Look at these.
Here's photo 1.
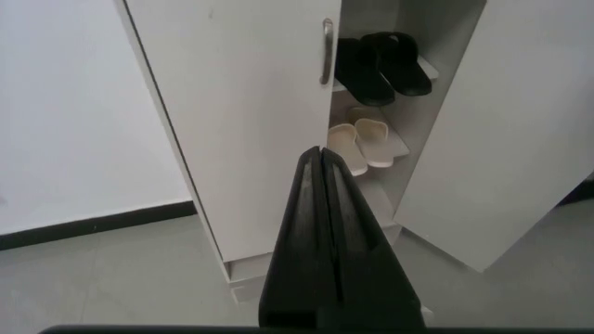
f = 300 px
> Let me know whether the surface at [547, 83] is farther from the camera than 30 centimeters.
yes
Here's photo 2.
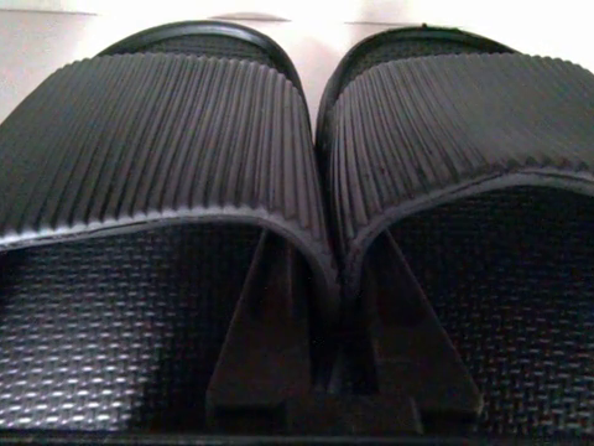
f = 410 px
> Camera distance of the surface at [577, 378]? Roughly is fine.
approximately 10 centimeters
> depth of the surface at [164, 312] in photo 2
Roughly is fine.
approximately 11 centimeters
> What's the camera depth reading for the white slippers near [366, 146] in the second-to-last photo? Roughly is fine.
approximately 72 centimeters
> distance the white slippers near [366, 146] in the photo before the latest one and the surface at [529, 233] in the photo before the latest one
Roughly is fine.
approximately 70 centimeters
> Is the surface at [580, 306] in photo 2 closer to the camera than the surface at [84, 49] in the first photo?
yes
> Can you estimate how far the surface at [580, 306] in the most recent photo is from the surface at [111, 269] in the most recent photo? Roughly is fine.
approximately 13 centimeters
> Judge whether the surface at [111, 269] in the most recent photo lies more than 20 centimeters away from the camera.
no
